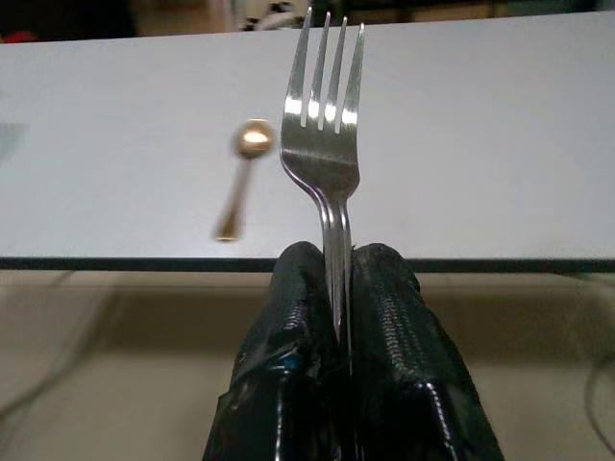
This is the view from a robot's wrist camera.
At what distance from the camera does pixel 242,142 appear (meters)? Just the number.
0.423
Find the depth of pixel 430,203. In meters, please. Just the number.
0.332
Who's closer to the camera, pixel 50,417 or pixel 453,228?
pixel 453,228
Depth of pixel 597,348 from the viewer (meters)? Just the number.
0.909
